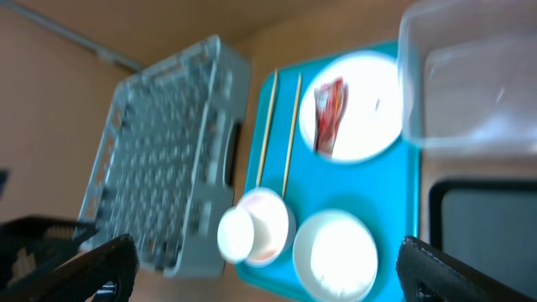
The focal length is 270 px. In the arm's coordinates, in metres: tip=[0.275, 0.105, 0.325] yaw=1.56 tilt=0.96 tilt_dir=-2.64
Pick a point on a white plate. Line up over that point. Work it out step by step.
White plate: at (372, 121)
Where the gripper would land: (414, 254)
Offset right in the image ~ -0.026 m
Offset up in the image ~ 0.197 m
Image right, in the arm's axes = (cos(yaw), sin(yaw)) = (cos(1.56), sin(1.56)) = (0.011, 1.000)
Image up, in the arm's axes = (-sin(yaw), cos(yaw)) = (-1.000, 0.011)
Move = offset right * image right + offset up * image up = -0.026 * (0.011, 1.000) + 0.197 * (-1.000, 0.011) = (-0.197, -0.024) m
Goal = tip + move = (0.275, 0.105) + (-0.197, -0.024) = (0.078, 0.081) m
Length of the move = sqrt((-0.197)**2 + (-0.024)**2) = 0.198 m
Lined up already (within 0.02 m)? 0.198 >= 0.02, so no
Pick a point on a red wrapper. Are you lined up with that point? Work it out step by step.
Red wrapper: at (331, 95)
Where the gripper would land: (414, 254)
Offset right in the image ~ -0.084 m
Offset up in the image ~ 0.258 m
Image right, in the arm's axes = (cos(yaw), sin(yaw)) = (cos(1.56), sin(1.56)) = (0.011, 1.000)
Image up, in the arm's axes = (-sin(yaw), cos(yaw)) = (-1.000, 0.011)
Move = offset right * image right + offset up * image up = -0.084 * (0.011, 1.000) + 0.258 * (-1.000, 0.011) = (-0.259, -0.081) m
Goal = tip + move = (0.275, 0.105) + (-0.259, -0.081) = (0.016, 0.024) m
Length of the move = sqrt((-0.259)**2 + (-0.081)**2) = 0.271 m
Lined up (within 0.02 m)? 0.271 >= 0.02, so no
